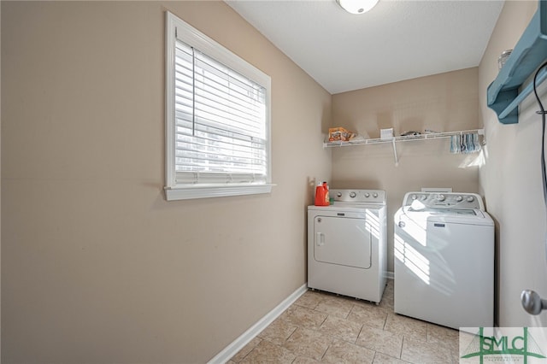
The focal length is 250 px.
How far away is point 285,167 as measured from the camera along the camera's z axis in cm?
240

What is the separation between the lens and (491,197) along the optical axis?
81.1 inches

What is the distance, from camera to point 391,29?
200cm

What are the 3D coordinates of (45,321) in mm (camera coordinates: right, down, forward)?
(-854, 524, 931)

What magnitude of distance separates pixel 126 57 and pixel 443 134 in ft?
9.33

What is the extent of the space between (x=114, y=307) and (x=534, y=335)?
6.52ft

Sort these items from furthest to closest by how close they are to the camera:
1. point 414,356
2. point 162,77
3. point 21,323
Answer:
1. point 414,356
2. point 162,77
3. point 21,323

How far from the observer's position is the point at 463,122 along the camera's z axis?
8.90 ft

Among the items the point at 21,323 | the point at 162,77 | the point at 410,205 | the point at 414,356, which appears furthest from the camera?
the point at 410,205

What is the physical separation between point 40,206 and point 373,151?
316 centimetres

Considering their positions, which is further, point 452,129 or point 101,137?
point 452,129

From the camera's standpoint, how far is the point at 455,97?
8.99ft

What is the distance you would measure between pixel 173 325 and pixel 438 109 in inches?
129

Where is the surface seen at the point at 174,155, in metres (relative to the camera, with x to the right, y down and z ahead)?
(-0.55, -0.14, 1.37)

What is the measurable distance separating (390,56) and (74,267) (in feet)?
9.49

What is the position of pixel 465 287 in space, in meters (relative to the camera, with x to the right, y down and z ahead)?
(1.51, 0.83, 1.96)

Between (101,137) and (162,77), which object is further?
(162,77)

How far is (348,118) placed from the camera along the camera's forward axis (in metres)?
3.38

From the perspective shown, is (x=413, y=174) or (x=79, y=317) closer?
(x=79, y=317)

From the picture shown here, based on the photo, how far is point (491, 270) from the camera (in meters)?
1.87

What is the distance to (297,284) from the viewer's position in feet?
8.63

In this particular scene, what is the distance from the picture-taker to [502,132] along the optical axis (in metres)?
1.73

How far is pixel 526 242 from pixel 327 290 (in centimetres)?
177
